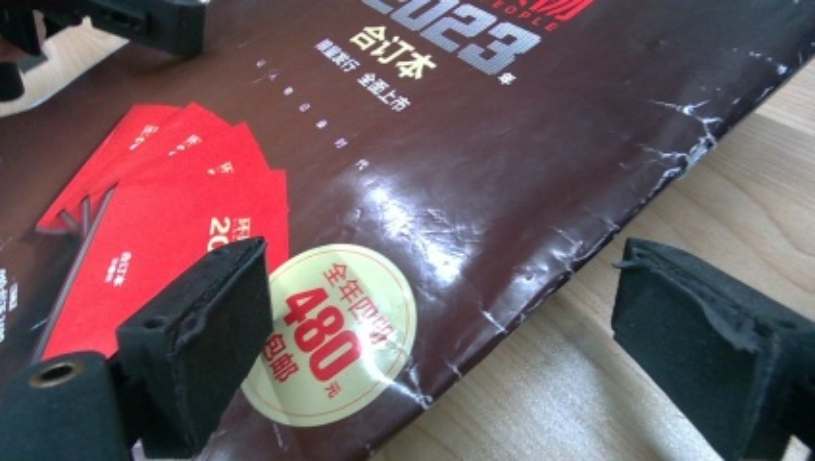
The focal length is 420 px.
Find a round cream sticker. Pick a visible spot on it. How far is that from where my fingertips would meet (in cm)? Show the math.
Where the fingertips would meet: pixel (439, 254), depth ≈ 11.2 cm
Round cream sticker: pixel (331, 360), depth ≈ 9.2 cm
Forward = object depth - fingertip depth = 9.2 - 11.2 = -2.0 cm
Right of the fingertips ≈ -2.5 cm
Down from the fingertips ≈ 2.2 cm
Total distance = √(forward² + right² + down²) = √((-2.0)² + (-2.5)² + 2.2²) = 3.9 cm
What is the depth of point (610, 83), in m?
0.118
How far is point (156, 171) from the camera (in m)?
0.141
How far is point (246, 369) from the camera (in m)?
0.076
